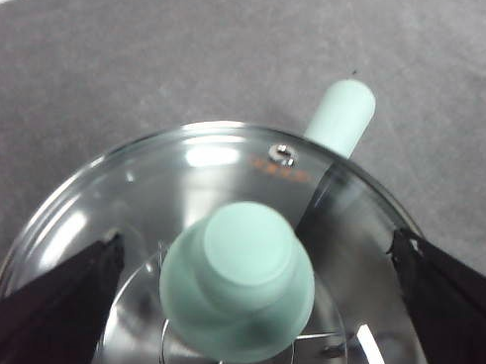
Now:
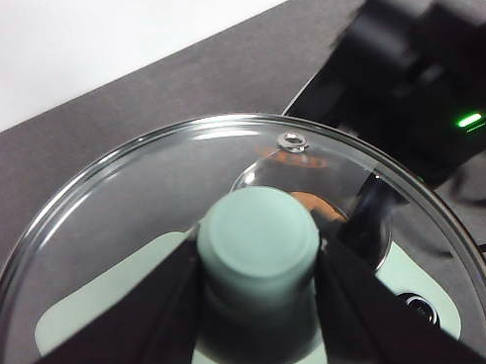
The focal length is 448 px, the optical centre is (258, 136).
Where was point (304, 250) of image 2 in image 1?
moved
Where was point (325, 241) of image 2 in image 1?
on the gripper
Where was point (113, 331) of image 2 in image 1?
on the gripper
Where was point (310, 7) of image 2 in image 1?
out of view
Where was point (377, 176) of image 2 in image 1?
moved
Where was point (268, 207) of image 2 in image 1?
moved
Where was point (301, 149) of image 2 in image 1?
moved
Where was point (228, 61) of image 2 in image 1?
[114, 7]
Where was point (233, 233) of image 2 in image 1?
moved
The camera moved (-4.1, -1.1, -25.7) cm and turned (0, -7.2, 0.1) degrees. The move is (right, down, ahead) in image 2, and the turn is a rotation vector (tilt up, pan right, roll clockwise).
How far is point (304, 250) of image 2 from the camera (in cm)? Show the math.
Match in image 1: it moved, so can't triangulate
Depth ≈ 10.7 cm
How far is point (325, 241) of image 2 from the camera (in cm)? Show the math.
Match in image 1: it moves with the camera, so can't triangulate
Depth ≈ 11.0 cm
